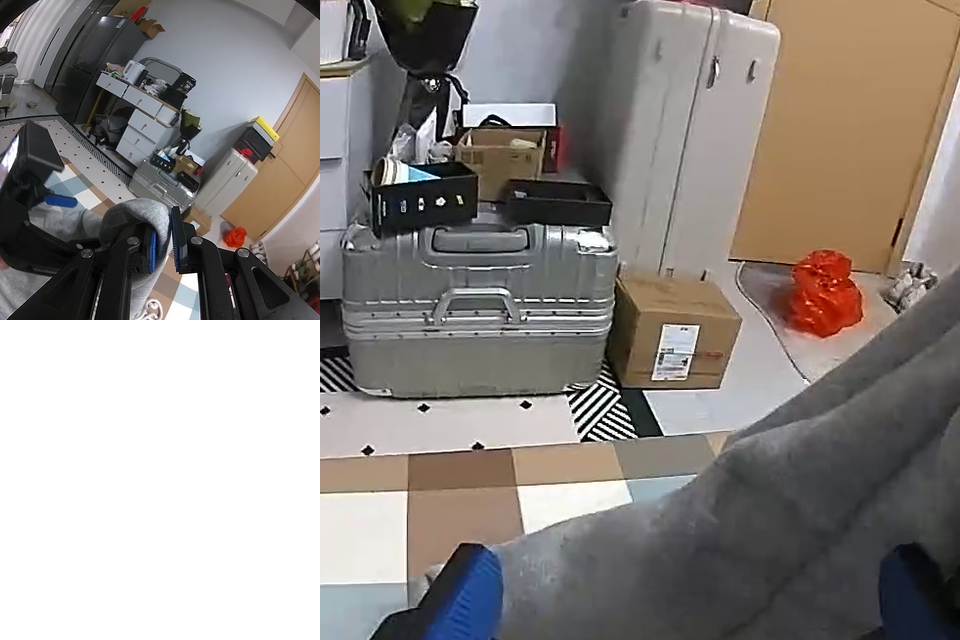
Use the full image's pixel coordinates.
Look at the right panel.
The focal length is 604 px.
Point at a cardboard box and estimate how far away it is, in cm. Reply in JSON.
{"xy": [676, 343], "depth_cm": 123.9}
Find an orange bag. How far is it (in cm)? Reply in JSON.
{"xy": [825, 304], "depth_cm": 162.2}
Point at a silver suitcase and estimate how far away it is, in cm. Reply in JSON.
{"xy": [480, 309], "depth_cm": 109.9}
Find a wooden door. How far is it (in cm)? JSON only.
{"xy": [884, 6], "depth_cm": 159.1}
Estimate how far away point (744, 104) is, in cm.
126.2
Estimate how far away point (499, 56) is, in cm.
140.6
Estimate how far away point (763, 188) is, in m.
1.936
